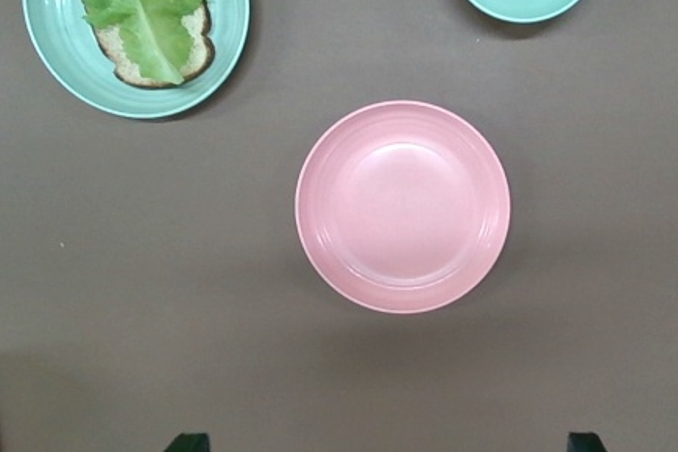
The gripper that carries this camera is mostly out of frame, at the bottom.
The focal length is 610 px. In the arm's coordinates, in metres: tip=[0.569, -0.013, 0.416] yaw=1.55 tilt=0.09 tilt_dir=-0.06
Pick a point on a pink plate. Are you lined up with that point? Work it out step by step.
Pink plate: pixel (401, 192)
Spot straight below the gripper: (419, 208)
Error right in the picture ≈ -0.017 m
Error up in the picture ≈ 0.016 m
Picture right, in the arm's axes = (cos(yaw), sin(yaw)) = (cos(1.55), sin(1.55)) = (0.021, 1.000)
Picture up, in the arm's axes = (-sin(yaw), cos(yaw)) = (-1.000, 0.021)
Move = error right · picture right + error up · picture up = -0.017 · (0.021, 1.000) + 0.016 · (-1.000, 0.021) = (-0.016, -0.017) m
Target = tip + move = (0.569, -0.013) + (-0.016, -0.017) = (0.553, -0.030) m
Distance to move = √((-0.016)² + (-0.017)²) = 0.023 m
Lined up (within 0.02 m)? 0.023 ≥ 0.02, so no
